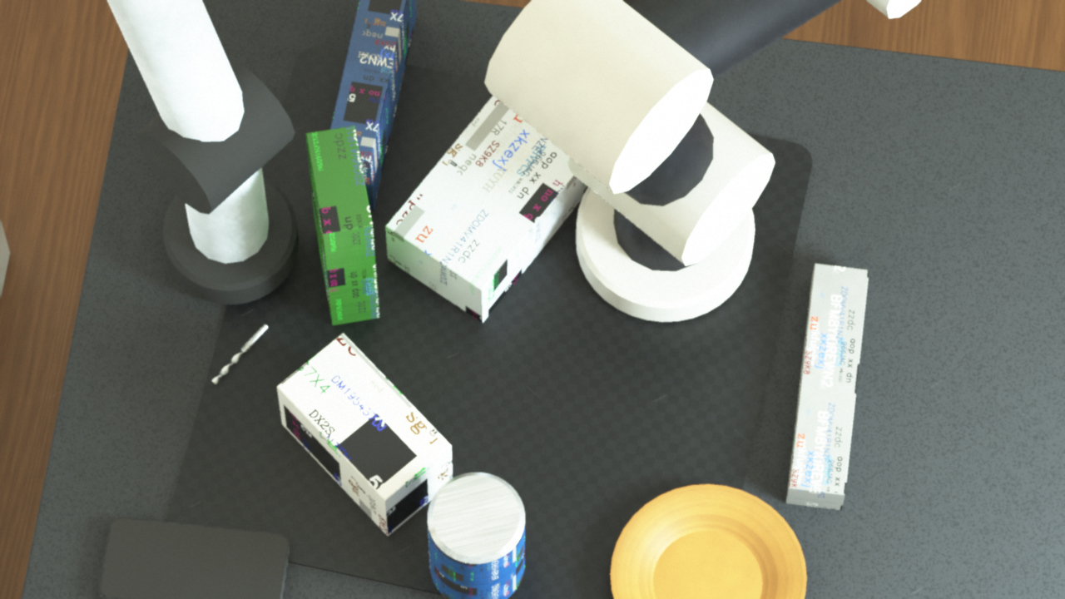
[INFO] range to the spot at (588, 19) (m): 2.67
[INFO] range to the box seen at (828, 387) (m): 3.04
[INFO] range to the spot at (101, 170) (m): 3.88
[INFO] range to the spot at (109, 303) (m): 3.10
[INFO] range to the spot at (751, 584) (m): 3.00
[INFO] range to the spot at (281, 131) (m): 2.93
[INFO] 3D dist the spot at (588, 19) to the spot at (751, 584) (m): 0.55
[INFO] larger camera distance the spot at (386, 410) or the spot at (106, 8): spot at (106, 8)
